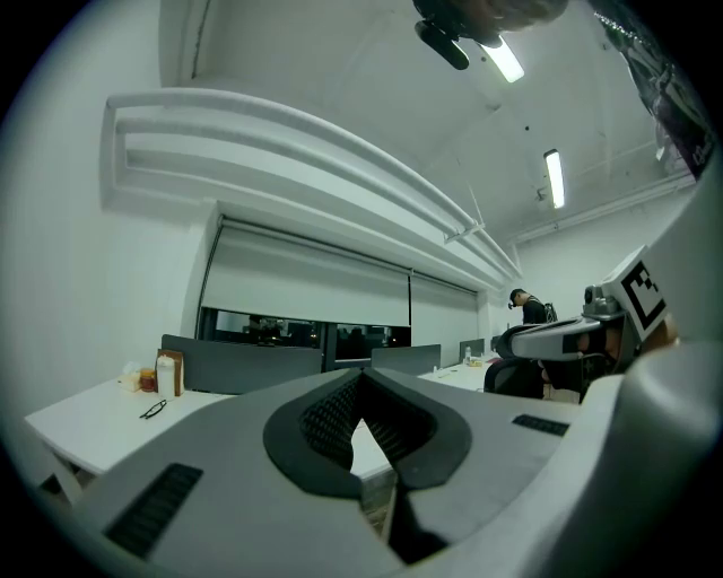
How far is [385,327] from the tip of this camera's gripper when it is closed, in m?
1.564

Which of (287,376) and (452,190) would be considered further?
(452,190)

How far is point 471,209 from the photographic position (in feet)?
8.405

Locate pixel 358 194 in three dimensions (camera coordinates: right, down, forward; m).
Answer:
(-0.010, -0.711, 1.224)

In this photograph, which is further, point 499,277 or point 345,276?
point 499,277

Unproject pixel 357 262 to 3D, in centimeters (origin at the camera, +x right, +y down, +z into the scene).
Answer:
(-2.1, -21.4, 149.2)

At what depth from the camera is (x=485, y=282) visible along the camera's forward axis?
102.47 inches

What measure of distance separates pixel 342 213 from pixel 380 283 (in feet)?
2.316

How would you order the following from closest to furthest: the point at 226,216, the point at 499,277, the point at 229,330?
the point at 226,216 < the point at 229,330 < the point at 499,277

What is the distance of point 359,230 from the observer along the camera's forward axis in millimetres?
1309

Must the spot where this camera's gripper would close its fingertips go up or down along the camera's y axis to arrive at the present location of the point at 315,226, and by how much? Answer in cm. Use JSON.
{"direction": "up", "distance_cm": 46.9}

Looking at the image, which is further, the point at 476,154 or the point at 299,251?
the point at 476,154

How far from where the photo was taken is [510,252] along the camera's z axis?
280.5 cm

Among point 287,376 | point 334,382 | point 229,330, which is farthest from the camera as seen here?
point 229,330

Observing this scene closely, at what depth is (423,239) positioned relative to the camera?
5.255 ft

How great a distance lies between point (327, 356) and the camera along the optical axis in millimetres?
1201

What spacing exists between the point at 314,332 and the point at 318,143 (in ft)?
5.200

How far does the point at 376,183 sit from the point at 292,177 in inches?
21.68

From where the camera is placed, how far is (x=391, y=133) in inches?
60.96

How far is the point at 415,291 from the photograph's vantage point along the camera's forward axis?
1830 mm

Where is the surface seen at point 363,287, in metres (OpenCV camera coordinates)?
(0.028, 0.006, 1.474)

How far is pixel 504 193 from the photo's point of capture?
7.024 ft

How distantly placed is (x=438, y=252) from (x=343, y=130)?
5.039ft

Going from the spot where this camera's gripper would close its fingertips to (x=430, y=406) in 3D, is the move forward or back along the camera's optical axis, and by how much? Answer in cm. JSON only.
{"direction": "back", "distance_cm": 5.3}

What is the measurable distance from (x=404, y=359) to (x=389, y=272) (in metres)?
0.839

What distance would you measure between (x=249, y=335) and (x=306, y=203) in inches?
41.18

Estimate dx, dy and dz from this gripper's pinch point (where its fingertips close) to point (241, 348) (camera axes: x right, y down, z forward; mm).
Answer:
(-559, 234, 565)
